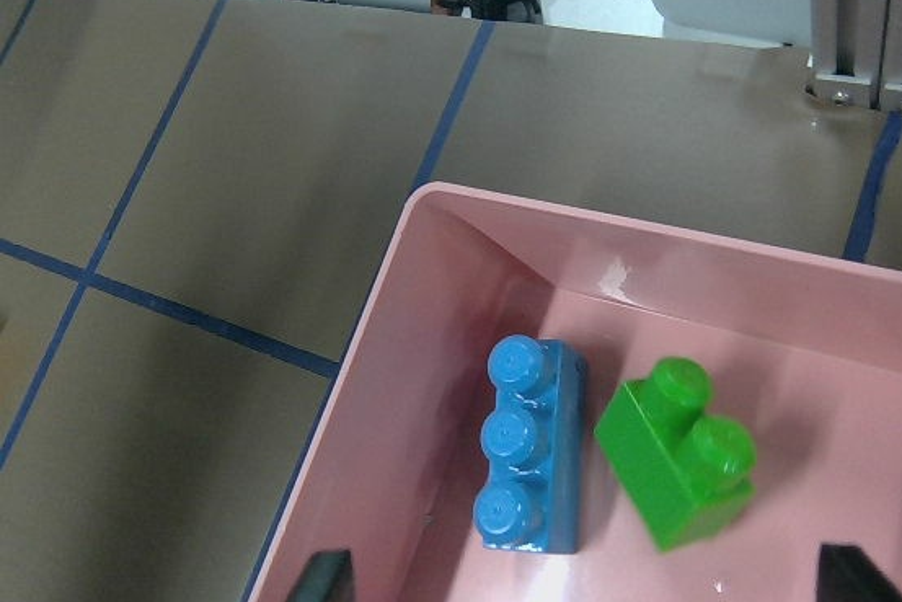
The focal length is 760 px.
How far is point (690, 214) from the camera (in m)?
0.393
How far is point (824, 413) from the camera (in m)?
0.339
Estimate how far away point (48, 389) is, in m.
0.527
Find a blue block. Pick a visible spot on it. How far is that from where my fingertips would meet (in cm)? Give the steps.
Where the fingertips would meet: pixel (581, 563), depth ≈ 16.0 cm
Blue block: pixel (527, 506), depth ≈ 31.8 cm
Ahead = object depth - fingertip depth = 31.8 - 16.0 = 15.8 cm
Right of the fingertips ≈ -1.1 cm
Down from the fingertips ≈ 3.3 cm
Straight-line distance = √(ahead² + right² + down²) = √(15.8² + (-1.1)² + 3.3²) = 16.2 cm
